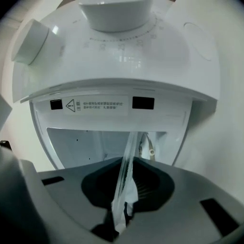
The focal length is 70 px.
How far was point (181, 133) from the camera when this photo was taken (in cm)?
8.3

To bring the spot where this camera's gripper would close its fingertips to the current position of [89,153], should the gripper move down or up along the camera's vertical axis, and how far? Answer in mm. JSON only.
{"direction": "down", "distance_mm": 67}

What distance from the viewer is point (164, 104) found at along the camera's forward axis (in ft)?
0.216

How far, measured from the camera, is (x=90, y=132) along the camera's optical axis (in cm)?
26.7

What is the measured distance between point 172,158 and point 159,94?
0.119 m

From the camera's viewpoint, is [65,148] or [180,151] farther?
[65,148]

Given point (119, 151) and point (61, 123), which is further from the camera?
point (119, 151)

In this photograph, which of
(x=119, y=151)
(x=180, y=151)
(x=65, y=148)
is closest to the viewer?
(x=180, y=151)

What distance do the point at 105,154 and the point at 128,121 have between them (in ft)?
1.189

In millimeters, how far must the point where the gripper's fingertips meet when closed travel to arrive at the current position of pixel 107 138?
248

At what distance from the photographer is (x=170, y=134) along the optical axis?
3.27 inches

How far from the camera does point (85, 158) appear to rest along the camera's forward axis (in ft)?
0.741

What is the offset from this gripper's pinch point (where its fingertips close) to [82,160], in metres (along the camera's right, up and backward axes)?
(-0.135, -0.073, -0.102)

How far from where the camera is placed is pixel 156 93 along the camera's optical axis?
0.199 ft

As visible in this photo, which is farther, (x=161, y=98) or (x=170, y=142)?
(x=170, y=142)

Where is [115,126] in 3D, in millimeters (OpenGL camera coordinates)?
(-7, -5, -77)

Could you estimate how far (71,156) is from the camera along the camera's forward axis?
171 mm

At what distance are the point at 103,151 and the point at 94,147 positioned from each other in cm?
9.5

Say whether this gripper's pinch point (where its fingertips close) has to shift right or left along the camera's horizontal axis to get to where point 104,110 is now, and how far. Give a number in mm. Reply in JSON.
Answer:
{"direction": "left", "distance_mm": 20}

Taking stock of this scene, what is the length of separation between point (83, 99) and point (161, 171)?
4.20 inches

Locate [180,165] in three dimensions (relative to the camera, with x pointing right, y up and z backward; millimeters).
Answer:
(123, -95, -115)

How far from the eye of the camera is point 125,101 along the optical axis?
6.6cm

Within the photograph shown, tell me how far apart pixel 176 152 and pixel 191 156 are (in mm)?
34

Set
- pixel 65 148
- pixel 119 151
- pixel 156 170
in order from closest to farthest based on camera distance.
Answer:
pixel 156 170 < pixel 65 148 < pixel 119 151

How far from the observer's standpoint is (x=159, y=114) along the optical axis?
70 millimetres

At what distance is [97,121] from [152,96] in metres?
0.061

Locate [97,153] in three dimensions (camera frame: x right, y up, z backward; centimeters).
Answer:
(-11.2, -14.2, -30.6)
